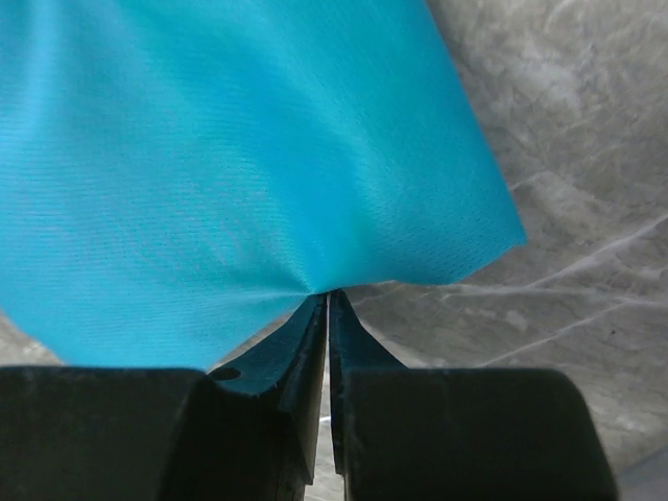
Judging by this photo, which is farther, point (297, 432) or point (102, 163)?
point (102, 163)

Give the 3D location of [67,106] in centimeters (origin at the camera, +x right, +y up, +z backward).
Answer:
(-8.1, 4.2, -12.0)

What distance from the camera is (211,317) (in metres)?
0.148

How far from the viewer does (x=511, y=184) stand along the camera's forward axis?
119 mm

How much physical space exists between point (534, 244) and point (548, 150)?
29 millimetres

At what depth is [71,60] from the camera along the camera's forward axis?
0.378 feet

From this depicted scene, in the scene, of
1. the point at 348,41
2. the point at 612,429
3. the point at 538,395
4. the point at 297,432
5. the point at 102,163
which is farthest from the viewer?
the point at 612,429

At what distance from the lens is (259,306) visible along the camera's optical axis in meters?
0.146

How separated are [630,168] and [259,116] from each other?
10.2 centimetres

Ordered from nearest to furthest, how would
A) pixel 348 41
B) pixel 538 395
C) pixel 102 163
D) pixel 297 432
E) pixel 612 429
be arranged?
pixel 538 395 → pixel 297 432 → pixel 348 41 → pixel 102 163 → pixel 612 429

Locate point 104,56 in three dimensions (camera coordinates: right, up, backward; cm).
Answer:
(-6.6, 5.4, -11.4)

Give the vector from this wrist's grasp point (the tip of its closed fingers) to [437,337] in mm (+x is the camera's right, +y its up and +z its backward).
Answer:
(41, -14, -2)

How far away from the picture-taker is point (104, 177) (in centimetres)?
12.8

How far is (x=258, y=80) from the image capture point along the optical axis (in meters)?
0.111

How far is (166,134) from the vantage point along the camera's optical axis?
0.397 feet

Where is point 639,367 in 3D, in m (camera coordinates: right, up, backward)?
(0.099, -0.040, -0.135)

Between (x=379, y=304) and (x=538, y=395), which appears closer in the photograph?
(x=538, y=395)

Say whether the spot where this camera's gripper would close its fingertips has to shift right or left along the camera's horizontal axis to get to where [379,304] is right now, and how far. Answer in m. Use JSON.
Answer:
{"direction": "right", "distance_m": 0.019}

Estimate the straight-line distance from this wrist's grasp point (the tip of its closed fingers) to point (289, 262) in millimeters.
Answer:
23

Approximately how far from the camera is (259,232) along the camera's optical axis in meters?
0.131

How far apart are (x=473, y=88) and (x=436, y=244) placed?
0.146ft

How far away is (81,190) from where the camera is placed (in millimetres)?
129

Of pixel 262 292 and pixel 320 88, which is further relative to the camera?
pixel 262 292

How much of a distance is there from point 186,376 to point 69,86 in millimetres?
121

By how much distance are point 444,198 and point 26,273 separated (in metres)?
0.145

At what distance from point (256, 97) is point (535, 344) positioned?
12.2cm

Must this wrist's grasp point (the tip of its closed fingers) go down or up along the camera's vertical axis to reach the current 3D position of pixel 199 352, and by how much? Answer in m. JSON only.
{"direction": "down", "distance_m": 0.021}
